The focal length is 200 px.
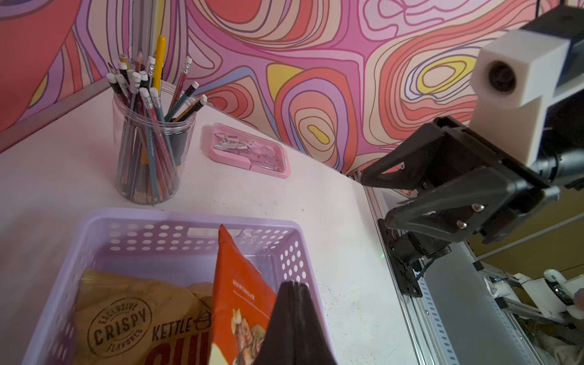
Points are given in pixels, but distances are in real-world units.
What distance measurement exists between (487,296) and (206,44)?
3.681 ft

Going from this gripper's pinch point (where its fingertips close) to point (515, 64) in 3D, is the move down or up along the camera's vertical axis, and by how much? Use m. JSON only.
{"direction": "up", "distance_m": 0.111}

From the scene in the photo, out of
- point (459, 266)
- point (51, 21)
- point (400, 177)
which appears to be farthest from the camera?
point (459, 266)

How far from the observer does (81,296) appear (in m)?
0.184

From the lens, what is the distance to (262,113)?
626mm

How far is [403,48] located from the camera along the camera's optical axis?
0.508 meters

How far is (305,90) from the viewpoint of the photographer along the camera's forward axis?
22.76 inches

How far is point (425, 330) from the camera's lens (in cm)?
44.6

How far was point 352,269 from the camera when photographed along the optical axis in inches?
17.62

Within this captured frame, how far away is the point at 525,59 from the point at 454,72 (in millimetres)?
568

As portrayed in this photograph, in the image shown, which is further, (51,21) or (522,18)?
(522,18)

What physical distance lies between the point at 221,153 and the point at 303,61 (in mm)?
312

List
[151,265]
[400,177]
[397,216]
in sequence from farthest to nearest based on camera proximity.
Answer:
[151,265]
[400,177]
[397,216]

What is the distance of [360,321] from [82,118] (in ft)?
1.929

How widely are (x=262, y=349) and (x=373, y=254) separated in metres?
0.516

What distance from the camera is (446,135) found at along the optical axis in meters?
0.182

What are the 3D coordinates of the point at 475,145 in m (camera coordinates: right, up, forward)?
(0.151, 0.026, 0.168)

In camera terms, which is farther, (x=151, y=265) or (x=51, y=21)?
(x=51, y=21)

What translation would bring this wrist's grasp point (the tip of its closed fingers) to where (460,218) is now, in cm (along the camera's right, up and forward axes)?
(13.4, 2.1, 6.8)

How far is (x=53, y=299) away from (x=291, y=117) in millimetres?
575

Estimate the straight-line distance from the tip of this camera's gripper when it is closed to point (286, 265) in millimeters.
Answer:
248

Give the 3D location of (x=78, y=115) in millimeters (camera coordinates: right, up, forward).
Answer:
(-359, 101, 341)

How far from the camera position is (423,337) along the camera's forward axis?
431mm

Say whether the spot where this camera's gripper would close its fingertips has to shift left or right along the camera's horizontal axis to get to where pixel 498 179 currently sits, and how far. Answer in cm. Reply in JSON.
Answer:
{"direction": "right", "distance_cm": 14.0}

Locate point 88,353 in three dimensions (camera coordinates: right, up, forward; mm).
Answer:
(-169, -135, 169)

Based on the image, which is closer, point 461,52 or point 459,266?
point 461,52

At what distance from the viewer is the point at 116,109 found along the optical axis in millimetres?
229
